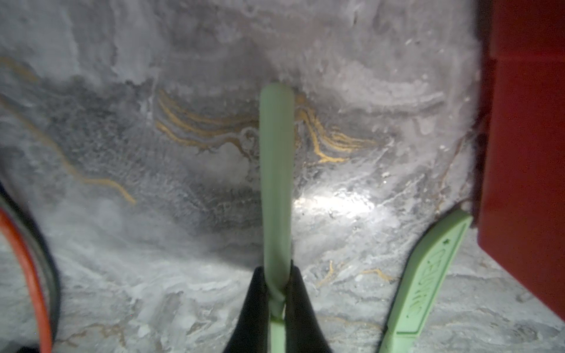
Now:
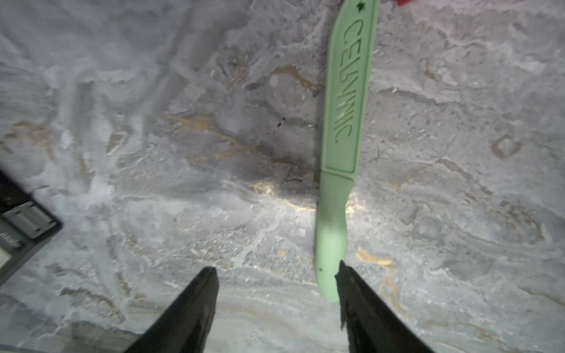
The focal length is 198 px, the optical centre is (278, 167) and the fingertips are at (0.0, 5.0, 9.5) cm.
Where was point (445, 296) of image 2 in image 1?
out of view
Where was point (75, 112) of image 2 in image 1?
[158, 312]
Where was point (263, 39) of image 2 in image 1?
[356, 254]
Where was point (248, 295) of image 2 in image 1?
out of view
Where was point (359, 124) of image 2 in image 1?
[428, 305]
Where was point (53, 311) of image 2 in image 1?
out of view
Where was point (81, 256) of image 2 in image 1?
out of view
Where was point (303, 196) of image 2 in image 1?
[367, 341]
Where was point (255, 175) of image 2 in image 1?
[330, 333]
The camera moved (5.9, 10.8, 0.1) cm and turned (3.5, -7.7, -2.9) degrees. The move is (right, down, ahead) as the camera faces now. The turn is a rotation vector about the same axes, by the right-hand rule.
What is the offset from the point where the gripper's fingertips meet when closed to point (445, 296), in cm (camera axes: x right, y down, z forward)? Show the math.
In image 1: out of view, so can't triangulate
Estimated depth ≈ 14.1 cm
Right of the camera ≈ 11.9 cm
Down from the camera ≈ 8.6 cm
From the fingertips = (right, down, depth) − fingertips = (11.9, 8.6, 14.1) − (0.0, 5.0, 9.5) = (11.9, 3.6, 4.6) cm
Between the fingers? no
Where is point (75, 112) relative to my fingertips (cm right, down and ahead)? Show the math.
In image 1: (158, 312)
Lens distortion: small
Without the rotation = (158, 312) rotated by (-3.5, 7.7, 2.9) degrees = (180, 314)
Disparity in y = 314 − 112 = 202 px
Pixels from centre = 314 − 167 = 147 px
Depth = (focal length × move down − pixels from centre × move ahead) / disparity = (198 × 10.8 − 147 × 0.1) / 202 = (2138.4 − 14.7) / 202 = 2123.7 / 202 = 10.5 cm
Right of the camera ≈ -10.8 cm
Down from the camera ≈ -2.7 cm
From the fingertips = (right, down, depth) − fingertips = (-10.8, -2.7, 10.5) − (0.0, 5.0, 9.5) = (-10.8, -7.7, 1.0) cm
Between the fingers? no
